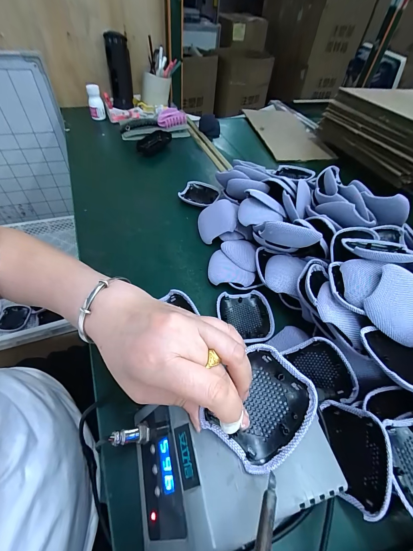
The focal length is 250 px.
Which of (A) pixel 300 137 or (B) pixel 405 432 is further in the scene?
(A) pixel 300 137

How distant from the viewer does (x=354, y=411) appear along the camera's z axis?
9.85 inches

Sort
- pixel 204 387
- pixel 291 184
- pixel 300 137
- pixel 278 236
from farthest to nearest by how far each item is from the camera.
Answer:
pixel 300 137 > pixel 291 184 > pixel 278 236 > pixel 204 387

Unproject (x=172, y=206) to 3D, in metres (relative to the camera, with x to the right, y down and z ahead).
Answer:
(-0.071, -0.145, 0.533)

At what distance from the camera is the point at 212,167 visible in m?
0.651

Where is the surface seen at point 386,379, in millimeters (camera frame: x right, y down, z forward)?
(203, 118, 285)

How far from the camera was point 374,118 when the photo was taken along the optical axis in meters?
0.663

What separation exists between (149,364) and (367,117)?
0.842 metres

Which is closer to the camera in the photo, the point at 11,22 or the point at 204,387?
the point at 204,387

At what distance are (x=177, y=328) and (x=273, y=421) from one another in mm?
116

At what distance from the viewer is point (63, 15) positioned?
2.084ft

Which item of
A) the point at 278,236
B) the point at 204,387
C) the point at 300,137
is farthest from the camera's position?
the point at 300,137

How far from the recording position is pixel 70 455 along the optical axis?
0.318 meters

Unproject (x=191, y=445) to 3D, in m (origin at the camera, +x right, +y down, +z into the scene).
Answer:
(-0.012, 0.131, 0.195)

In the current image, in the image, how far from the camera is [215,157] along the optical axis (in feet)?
2.327

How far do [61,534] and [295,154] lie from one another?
3.078ft

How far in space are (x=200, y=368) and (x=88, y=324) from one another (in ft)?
0.374

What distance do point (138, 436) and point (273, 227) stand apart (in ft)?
0.971

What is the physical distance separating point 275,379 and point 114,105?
2.998 ft

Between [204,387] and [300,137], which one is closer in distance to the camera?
[204,387]

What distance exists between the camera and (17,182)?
0.916 metres

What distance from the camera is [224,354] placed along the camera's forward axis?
6.96 inches

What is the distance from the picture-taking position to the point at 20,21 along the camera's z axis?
633 millimetres
